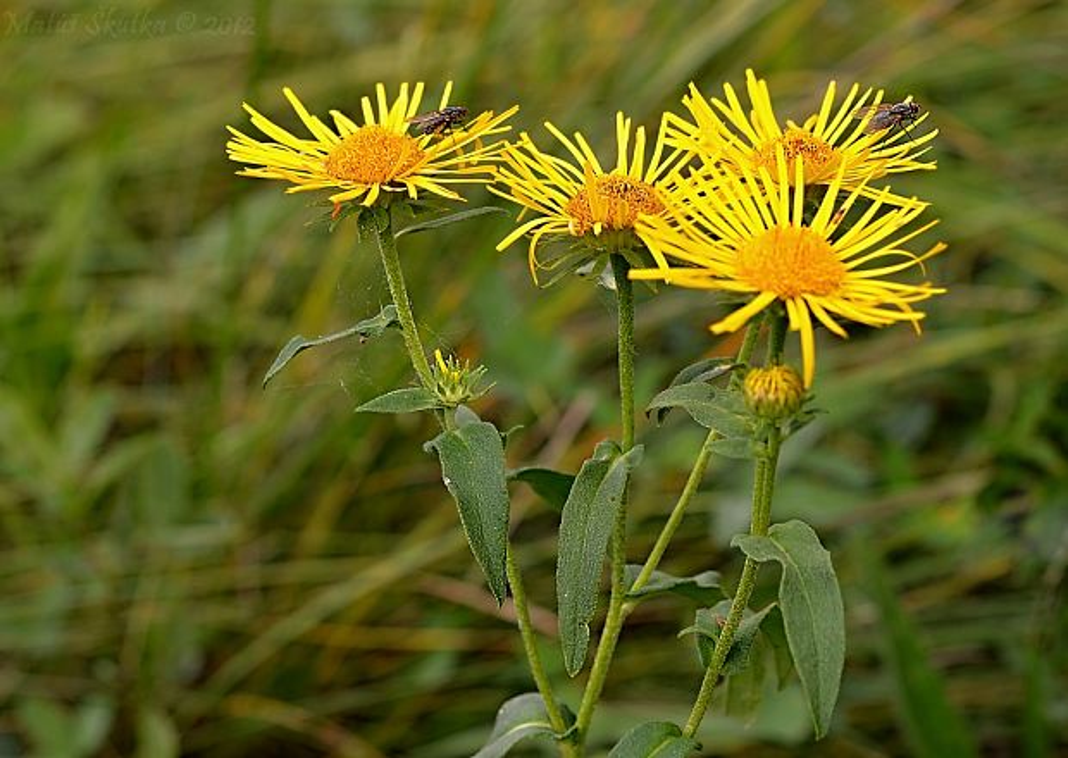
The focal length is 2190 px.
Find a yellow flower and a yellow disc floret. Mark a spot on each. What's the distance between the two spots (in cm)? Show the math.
Yellow flower: pixel (789, 250), depth: about 23.6 cm
Yellow disc floret: pixel (789, 262), depth: about 23.6 cm
Offset across the image: about 0.1 cm
Depth offset = 23.6 - 23.6 = 0.0 cm
Total distance = sqrt(offset across the image^2 + depth offset^2) = sqrt(0.1^2 + 0.0^2) = 0.1 cm
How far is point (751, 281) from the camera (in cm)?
23.5
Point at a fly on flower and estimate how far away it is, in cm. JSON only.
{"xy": [889, 116], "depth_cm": 26.6}
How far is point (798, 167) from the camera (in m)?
0.247
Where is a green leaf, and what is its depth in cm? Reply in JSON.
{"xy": [588, 545], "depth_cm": 24.2}
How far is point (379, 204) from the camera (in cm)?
25.8
